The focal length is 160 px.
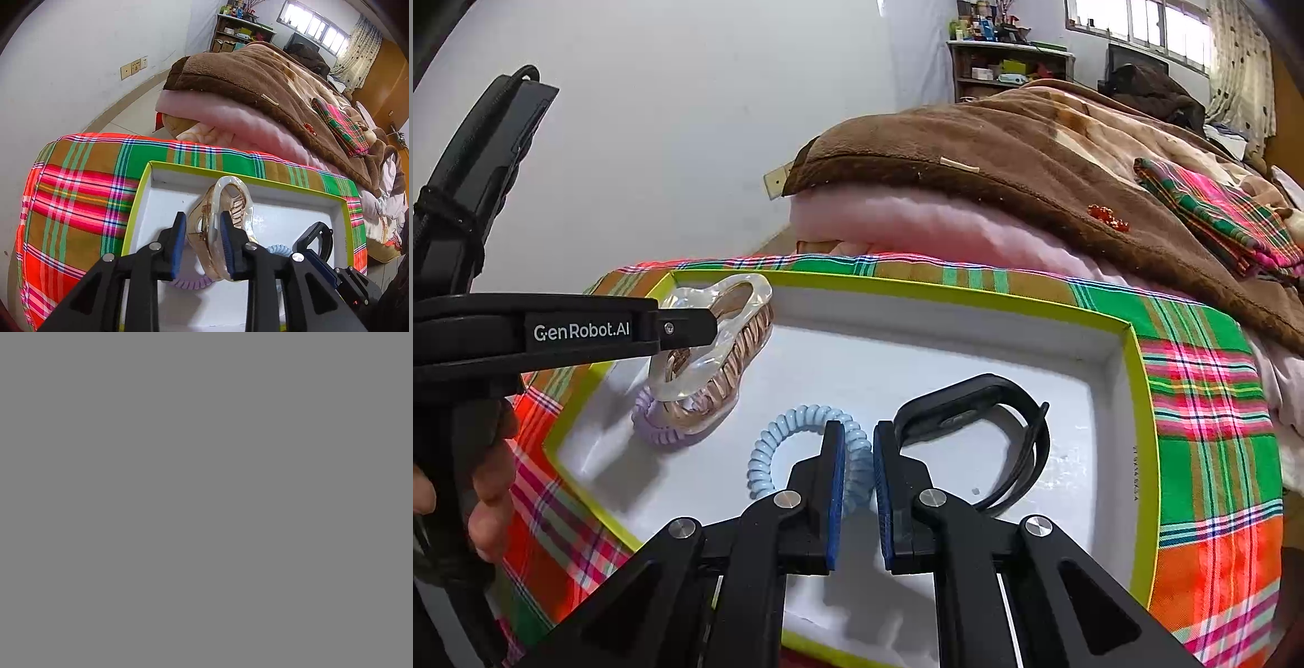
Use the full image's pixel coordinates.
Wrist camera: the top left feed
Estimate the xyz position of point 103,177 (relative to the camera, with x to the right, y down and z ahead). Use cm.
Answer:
(-10.9, 0.2, 14.9)

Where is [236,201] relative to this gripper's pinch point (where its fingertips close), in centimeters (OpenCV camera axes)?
(3.0, -1.3, 0.3)

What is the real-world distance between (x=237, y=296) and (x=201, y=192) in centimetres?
11.5

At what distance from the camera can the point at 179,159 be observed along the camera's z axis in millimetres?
178

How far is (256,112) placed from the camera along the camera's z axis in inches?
10.87

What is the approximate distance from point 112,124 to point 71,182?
864 mm

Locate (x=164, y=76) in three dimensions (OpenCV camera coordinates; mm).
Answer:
(-324, -848, 1124)

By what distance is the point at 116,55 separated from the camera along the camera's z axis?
22.55 inches

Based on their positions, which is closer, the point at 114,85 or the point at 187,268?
the point at 187,268

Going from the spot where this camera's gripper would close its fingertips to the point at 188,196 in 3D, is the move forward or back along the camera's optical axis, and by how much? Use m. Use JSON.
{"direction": "forward", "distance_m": 0.030}

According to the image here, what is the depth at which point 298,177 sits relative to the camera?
0.658 ft

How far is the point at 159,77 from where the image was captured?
1081 millimetres

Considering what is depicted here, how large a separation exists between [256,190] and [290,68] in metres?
0.88

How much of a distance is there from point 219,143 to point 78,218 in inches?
11.29

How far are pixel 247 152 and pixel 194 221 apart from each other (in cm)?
12.8

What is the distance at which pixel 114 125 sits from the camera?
828mm

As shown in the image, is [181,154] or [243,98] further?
[243,98]

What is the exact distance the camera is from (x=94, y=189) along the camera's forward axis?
5.54 inches

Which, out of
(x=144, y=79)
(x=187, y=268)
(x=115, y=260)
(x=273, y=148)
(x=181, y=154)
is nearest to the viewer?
(x=115, y=260)

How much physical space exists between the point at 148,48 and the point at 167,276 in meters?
1.19

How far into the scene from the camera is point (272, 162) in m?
0.20

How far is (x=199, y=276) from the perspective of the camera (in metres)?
0.12

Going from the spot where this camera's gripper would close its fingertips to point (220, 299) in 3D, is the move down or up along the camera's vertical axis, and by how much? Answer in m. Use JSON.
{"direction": "down", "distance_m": 0.081}

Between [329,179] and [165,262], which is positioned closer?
[165,262]

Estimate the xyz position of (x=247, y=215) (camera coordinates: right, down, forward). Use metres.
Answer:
(0.038, 0.032, 0.124)

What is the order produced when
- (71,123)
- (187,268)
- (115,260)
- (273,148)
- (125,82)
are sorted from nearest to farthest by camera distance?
(115,260)
(187,268)
(273,148)
(71,123)
(125,82)

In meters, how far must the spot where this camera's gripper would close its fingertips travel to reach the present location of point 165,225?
0.04
